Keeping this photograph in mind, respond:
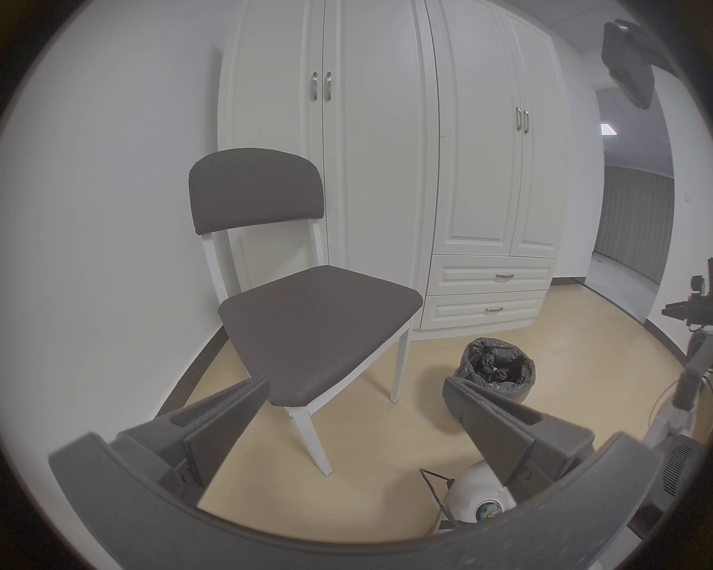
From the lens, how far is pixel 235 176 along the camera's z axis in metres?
0.383

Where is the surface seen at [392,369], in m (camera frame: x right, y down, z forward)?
(0.158, 0.354, 0.764)

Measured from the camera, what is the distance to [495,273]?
2.489 feet

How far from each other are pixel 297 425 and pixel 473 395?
267mm

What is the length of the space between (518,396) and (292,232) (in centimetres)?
87.1

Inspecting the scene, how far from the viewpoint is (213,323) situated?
81.8cm

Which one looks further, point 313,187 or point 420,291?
point 420,291

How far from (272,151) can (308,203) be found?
186 millimetres

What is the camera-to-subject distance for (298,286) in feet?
1.610

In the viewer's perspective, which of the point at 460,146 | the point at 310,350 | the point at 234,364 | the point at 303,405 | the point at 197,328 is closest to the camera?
the point at 303,405

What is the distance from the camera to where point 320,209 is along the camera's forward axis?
593mm

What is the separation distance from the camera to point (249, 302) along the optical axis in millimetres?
417

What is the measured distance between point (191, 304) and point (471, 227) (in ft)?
3.957

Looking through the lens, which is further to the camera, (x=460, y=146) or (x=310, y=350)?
(x=460, y=146)

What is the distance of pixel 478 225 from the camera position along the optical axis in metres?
0.670

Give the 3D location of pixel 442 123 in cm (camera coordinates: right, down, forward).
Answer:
(30.3, -56.7, 50.8)

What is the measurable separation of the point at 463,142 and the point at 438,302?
65.6cm

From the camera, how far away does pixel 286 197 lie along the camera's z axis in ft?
1.632

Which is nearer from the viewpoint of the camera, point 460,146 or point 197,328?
point 460,146

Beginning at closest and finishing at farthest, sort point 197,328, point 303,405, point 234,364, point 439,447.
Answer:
point 303,405 < point 439,447 < point 197,328 < point 234,364

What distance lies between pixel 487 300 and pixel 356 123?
0.930m

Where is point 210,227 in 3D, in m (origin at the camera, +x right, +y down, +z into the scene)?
(-0.337, -0.135, 0.372)

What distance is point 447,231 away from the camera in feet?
2.236
